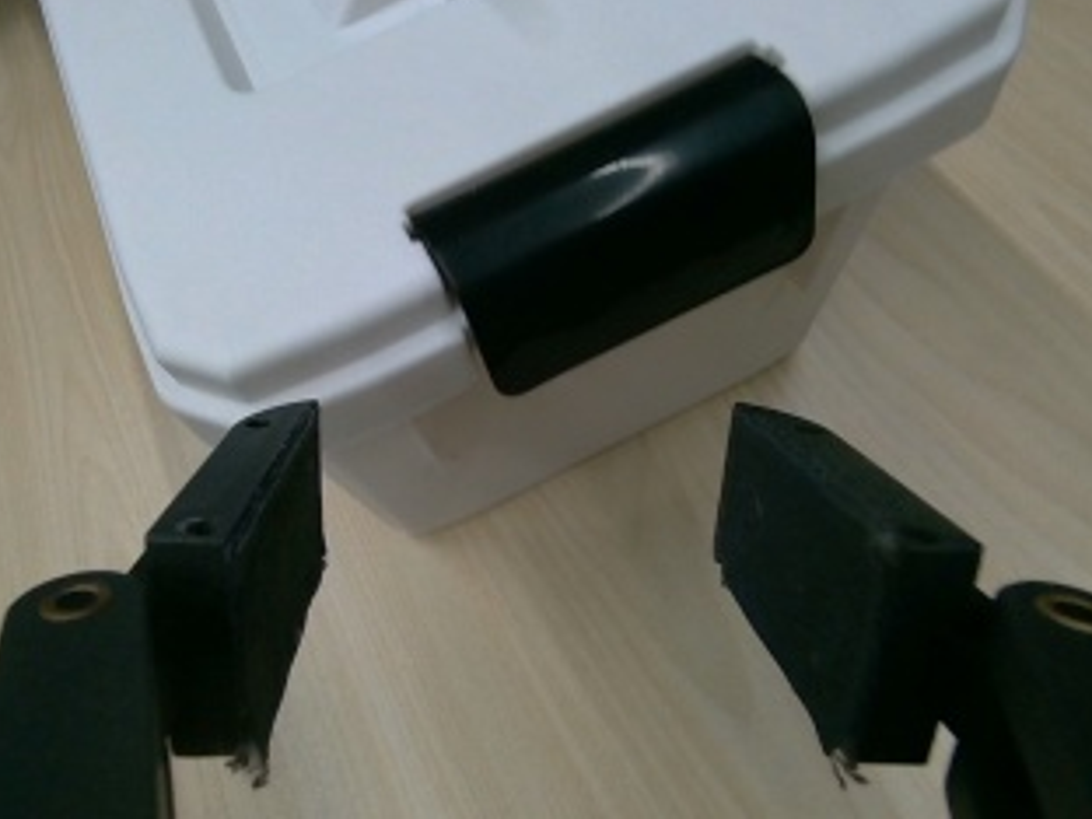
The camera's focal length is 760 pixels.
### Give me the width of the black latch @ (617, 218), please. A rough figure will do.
About 4 cm.

